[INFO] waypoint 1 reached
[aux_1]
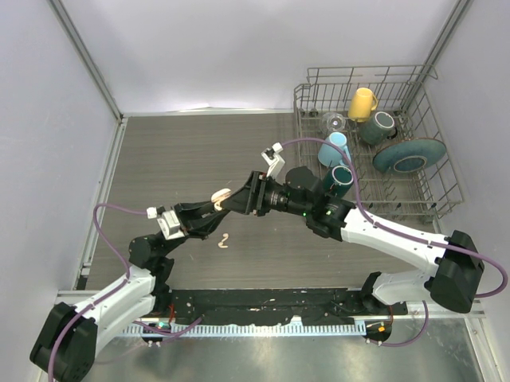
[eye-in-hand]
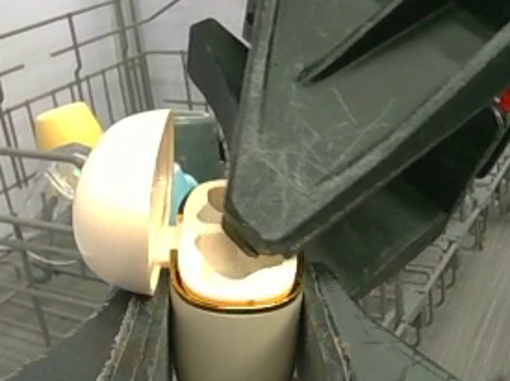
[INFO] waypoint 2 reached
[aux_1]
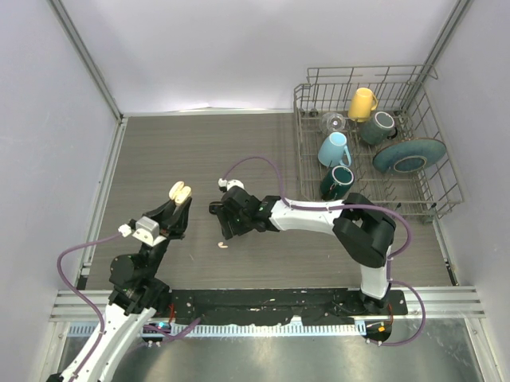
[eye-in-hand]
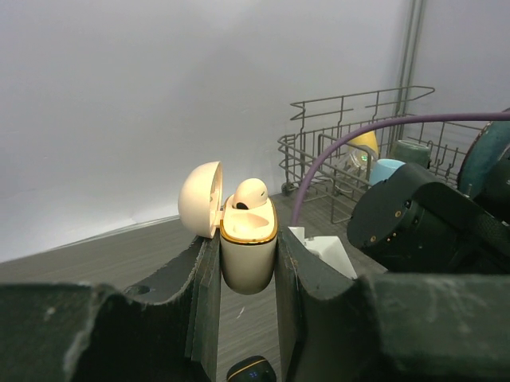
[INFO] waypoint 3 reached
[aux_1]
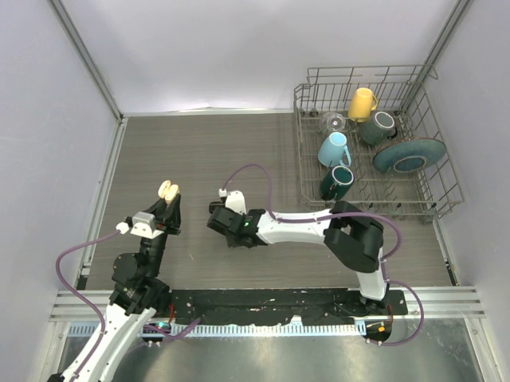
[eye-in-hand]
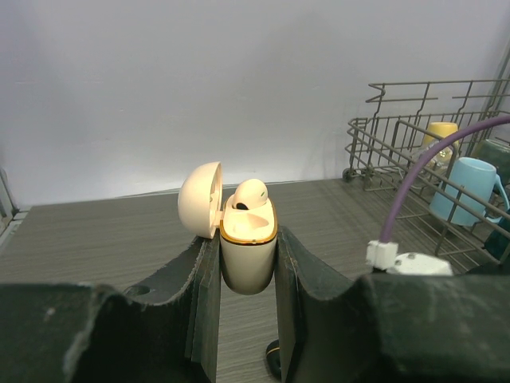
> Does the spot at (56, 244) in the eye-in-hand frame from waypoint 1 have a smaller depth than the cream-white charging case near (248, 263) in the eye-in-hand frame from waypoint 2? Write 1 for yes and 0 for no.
0
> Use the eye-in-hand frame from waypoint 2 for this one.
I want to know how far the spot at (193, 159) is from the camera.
73.6 cm
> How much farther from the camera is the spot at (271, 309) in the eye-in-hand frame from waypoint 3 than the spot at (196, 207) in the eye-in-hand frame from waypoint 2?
30.8 cm
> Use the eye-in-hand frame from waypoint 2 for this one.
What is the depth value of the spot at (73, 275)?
54.5 cm
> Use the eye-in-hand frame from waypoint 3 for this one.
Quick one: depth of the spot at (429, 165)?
61.8 cm
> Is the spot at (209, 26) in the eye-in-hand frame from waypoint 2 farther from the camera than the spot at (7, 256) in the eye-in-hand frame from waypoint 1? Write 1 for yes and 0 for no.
0
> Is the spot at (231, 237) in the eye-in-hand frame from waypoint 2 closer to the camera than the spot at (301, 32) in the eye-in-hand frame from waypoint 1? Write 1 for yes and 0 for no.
1
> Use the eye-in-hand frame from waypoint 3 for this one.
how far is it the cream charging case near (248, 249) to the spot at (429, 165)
61.8 cm
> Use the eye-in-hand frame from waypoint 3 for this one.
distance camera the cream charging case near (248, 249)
11.3 cm
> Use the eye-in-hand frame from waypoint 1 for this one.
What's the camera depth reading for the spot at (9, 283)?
72.6 cm
